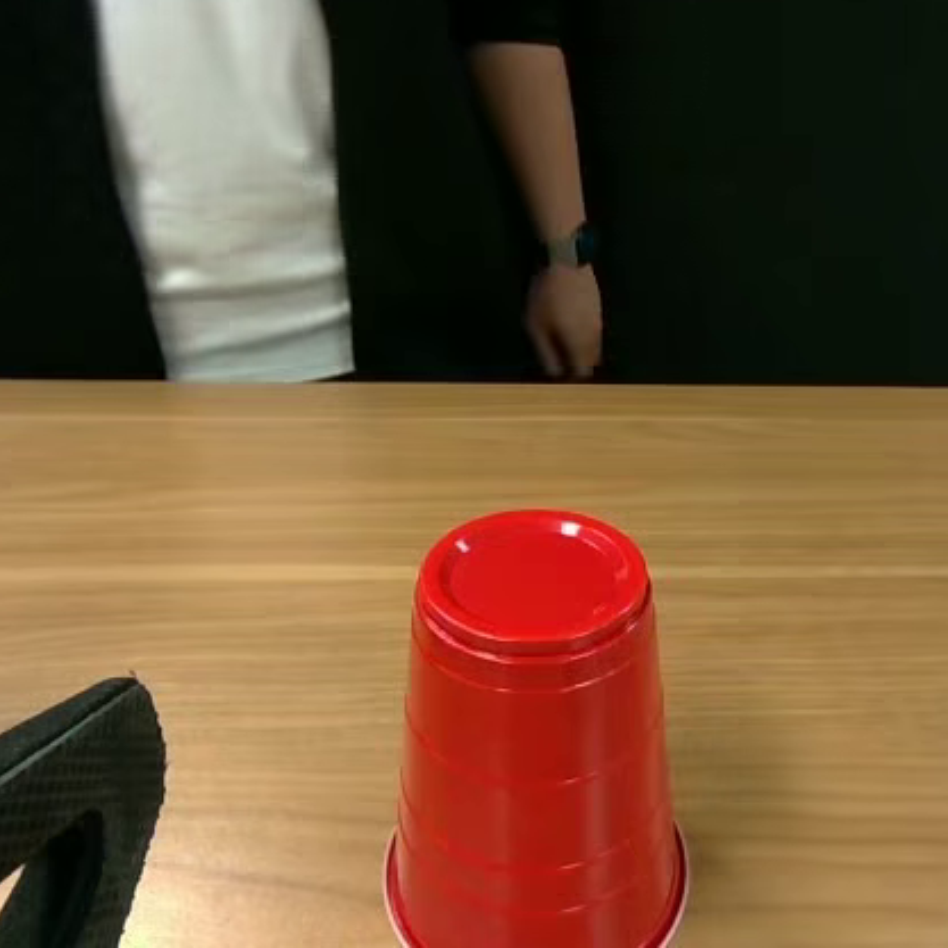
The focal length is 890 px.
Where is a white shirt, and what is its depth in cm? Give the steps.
Location: (212, 28)
Endpoints: (110, 133), (331, 89)
Size in pixels = √((331 - 110)² + (133 - 89)²) = 225 px
Real size ≈ 15.4 cm
Depth = focal length × real size / size in pixels = 890 × 15.4 / 225 = 60.9 cm
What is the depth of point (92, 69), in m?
0.590
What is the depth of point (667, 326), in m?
0.942
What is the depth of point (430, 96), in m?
0.639
